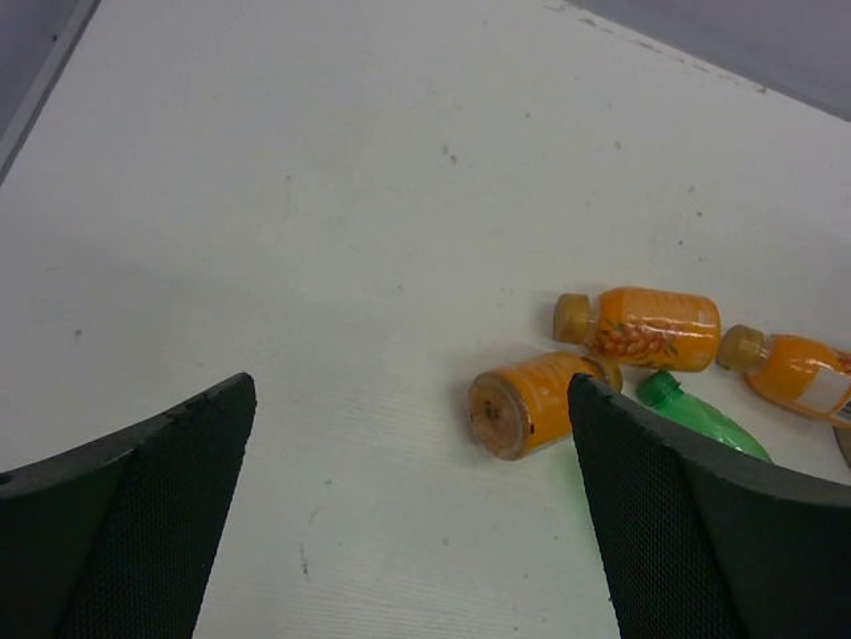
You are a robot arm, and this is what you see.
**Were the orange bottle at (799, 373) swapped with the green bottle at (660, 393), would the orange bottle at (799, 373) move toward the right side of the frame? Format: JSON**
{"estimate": "no"}

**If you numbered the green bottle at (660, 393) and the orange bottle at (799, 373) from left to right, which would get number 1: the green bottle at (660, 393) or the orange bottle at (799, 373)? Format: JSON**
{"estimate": "the green bottle"}

